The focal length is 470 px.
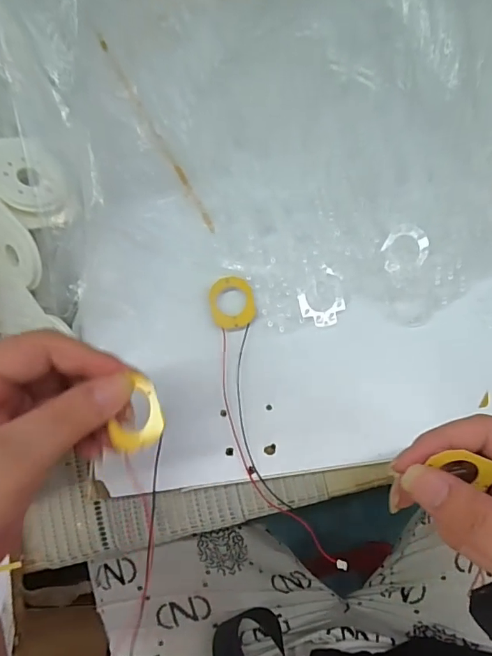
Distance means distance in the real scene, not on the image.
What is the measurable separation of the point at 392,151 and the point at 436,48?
0.07 m

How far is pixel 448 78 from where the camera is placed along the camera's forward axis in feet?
0.97

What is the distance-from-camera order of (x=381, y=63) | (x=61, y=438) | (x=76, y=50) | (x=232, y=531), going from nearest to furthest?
(x=61, y=438) → (x=381, y=63) → (x=76, y=50) → (x=232, y=531)

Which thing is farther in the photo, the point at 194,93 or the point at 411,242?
the point at 194,93

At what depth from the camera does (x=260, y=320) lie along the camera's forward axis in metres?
0.35

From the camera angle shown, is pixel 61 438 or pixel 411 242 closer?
pixel 61 438

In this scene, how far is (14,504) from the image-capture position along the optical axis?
0.20 meters

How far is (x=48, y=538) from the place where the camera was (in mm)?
350

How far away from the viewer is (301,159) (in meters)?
0.37

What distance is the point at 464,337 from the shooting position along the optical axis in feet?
1.09

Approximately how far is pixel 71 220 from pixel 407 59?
0.782 ft

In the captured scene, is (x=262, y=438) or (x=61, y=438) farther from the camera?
(x=262, y=438)

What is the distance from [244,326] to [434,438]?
167 mm

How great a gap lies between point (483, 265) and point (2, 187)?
1.111 feet

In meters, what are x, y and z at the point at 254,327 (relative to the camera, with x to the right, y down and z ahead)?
(0.008, 0.002, 0.348)

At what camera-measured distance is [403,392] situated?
327mm

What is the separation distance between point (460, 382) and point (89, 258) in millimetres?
280

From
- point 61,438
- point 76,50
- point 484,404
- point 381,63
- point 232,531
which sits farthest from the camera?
point 232,531

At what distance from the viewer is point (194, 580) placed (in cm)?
47.4

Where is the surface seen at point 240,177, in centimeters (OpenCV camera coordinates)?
(-0.1, -10.8, 37.4)

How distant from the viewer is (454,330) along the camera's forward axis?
33.2cm

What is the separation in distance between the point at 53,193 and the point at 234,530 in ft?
1.28

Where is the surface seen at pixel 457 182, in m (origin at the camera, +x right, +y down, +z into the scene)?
(0.153, -0.101, 0.344)
